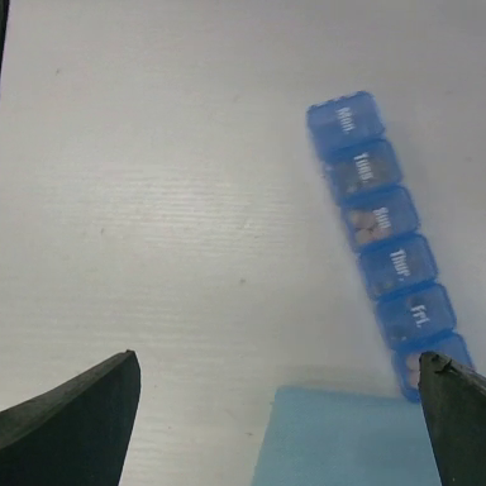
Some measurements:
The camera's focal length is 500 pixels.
(1) Compute the distance along the gripper's forward axis from the finger tips to the narrow blue translucent pill-organiser strip near (415, 315). Answer in mm.
Solution: ~79 mm
(2) Where does the narrow blue translucent pill-organiser strip near (415, 315) sit, left or right, with respect to the gripper?
Solution: right
